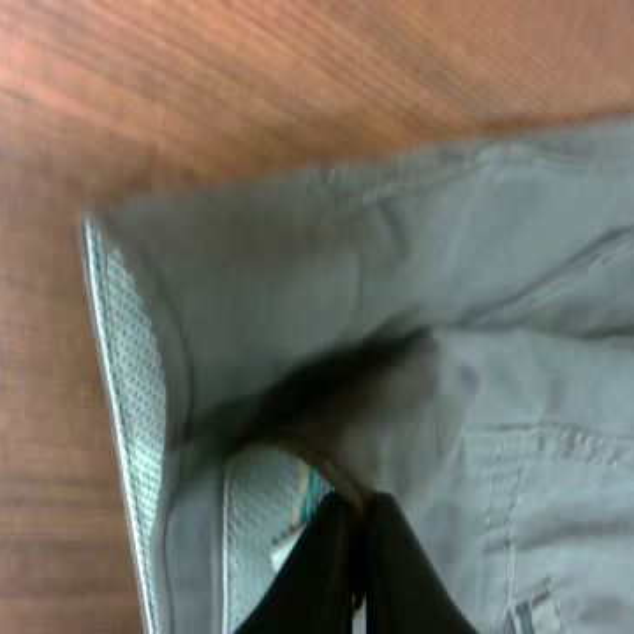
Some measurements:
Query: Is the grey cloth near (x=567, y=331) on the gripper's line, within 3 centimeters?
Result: no
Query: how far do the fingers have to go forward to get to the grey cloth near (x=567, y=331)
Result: Depth-wise, along the approach, the grey cloth near (x=567, y=331) lies in front of the fingers by 93 millimeters.
